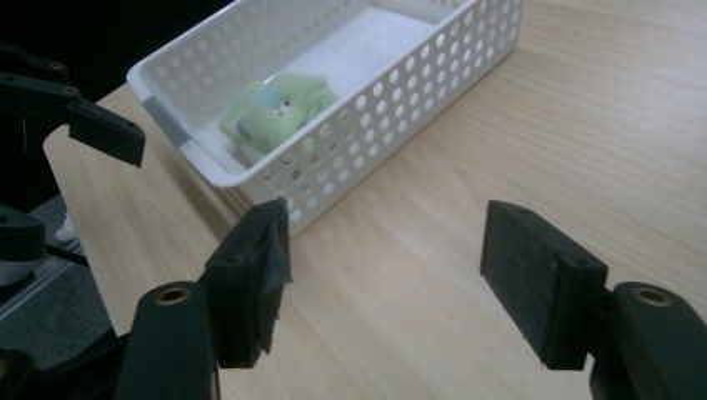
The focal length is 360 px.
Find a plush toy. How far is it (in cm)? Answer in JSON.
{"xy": [279, 104], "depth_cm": 28.6}
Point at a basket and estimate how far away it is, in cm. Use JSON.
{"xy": [381, 47], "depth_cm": 37.9}
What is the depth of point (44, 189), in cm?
128.7
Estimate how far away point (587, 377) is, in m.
0.178
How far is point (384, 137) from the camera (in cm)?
26.5
